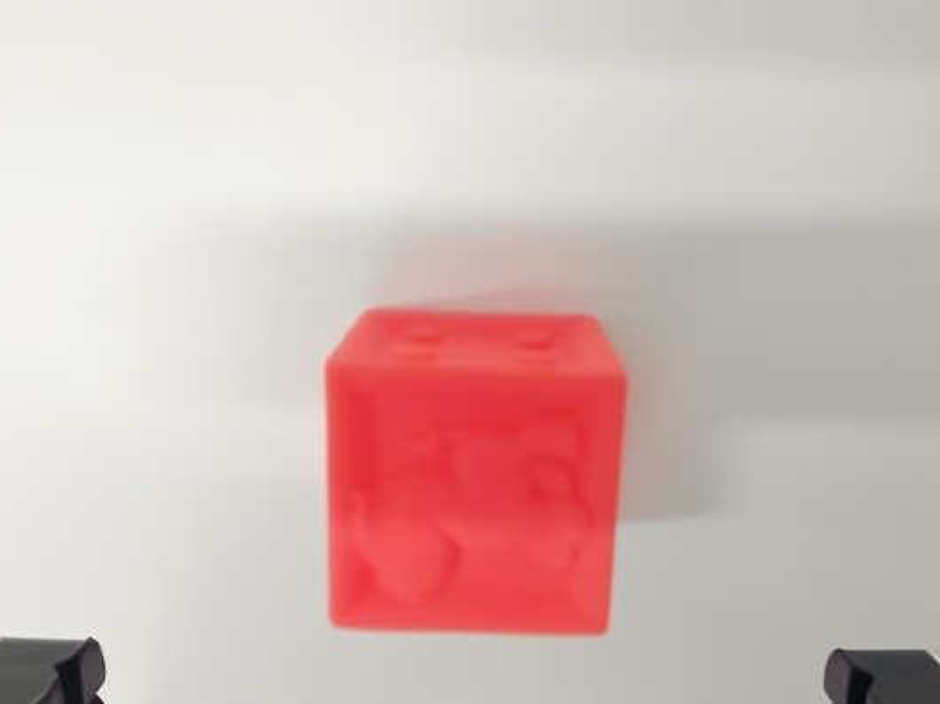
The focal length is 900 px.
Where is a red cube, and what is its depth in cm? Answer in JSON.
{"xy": [478, 423], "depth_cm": 16.5}
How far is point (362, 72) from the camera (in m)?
0.195
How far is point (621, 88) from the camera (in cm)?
19.6
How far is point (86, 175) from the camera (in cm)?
20.1
